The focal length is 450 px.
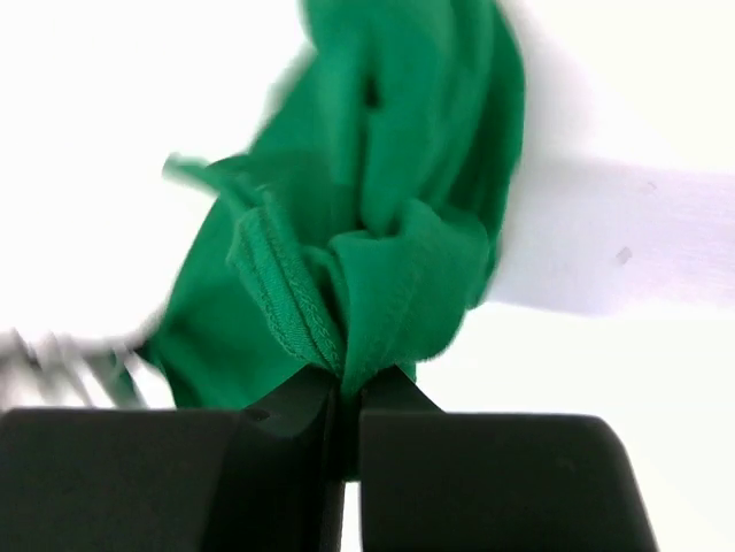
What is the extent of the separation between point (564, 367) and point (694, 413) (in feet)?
0.235

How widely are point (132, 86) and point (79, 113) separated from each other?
0.066 meters

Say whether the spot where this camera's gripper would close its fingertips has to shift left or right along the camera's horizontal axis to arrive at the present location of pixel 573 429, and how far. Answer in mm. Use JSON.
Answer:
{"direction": "right", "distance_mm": 20}

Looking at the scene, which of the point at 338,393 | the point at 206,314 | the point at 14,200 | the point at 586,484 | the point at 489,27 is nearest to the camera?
the point at 586,484

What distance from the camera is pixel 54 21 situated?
345 mm

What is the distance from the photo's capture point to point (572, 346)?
26.5 centimetres

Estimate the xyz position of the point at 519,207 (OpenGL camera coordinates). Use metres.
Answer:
(0.080, 0.037, -0.254)

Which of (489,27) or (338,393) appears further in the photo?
(489,27)

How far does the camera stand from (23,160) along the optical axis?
404mm

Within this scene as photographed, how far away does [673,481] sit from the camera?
0.264m

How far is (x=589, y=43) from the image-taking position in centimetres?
22.0

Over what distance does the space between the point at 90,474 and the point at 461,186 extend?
22.6cm

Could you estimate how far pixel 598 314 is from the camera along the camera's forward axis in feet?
0.833

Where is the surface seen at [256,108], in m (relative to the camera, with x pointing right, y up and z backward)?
(-0.081, 0.109, -0.300)

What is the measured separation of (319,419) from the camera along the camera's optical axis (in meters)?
0.075

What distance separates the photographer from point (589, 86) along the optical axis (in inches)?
8.88

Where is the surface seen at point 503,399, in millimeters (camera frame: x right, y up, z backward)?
(81, -82, -290)

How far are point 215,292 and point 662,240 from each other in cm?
29.3

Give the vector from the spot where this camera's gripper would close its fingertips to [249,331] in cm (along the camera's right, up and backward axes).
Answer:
(-9.0, -2.5, -18.8)

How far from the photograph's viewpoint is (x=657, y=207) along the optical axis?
229 millimetres

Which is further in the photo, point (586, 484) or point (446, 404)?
point (446, 404)

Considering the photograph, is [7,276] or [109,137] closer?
[109,137]

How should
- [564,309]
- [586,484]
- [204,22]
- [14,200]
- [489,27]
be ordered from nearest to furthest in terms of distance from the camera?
[586,484] < [489,27] < [564,309] < [204,22] < [14,200]

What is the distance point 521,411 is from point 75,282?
41.0cm

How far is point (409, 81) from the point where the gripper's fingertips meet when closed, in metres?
0.117

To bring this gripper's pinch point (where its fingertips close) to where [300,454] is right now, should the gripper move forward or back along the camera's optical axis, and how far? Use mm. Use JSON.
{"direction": "back", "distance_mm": 104}

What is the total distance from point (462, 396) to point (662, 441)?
0.387 ft
